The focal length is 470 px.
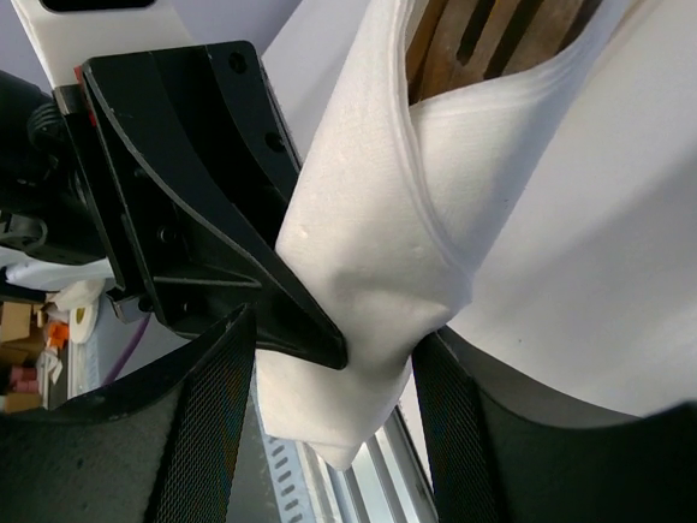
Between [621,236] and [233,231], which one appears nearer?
[233,231]

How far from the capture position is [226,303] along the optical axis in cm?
17.3

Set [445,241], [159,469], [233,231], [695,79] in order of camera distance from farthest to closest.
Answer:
[695,79], [233,231], [445,241], [159,469]

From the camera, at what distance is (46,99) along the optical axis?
21.2 centimetres

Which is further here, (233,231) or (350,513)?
(350,513)

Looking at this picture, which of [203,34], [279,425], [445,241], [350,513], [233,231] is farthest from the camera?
[203,34]

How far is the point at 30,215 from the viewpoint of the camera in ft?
0.822

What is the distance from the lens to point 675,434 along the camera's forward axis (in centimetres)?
3.9

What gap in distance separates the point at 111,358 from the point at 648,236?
68.9 centimetres

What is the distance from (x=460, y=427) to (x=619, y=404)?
0.606 feet

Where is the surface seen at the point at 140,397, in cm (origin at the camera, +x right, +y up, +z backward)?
(-3.5, -2.3, -7.8)

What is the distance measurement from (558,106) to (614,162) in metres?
0.207

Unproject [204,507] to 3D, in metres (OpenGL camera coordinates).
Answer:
(-0.030, -0.052, -0.097)

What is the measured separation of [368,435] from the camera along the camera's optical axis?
0.163 metres

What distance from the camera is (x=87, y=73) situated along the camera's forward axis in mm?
146

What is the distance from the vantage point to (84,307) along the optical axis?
29.53 inches

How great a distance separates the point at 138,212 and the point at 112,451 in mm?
122

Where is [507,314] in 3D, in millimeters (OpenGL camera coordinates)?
(95, -32, -284)

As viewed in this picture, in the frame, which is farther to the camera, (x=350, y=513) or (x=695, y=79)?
(x=350, y=513)

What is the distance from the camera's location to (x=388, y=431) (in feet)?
1.065

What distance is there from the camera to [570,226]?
0.883 feet

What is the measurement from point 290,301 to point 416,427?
20.1cm

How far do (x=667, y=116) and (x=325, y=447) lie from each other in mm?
238
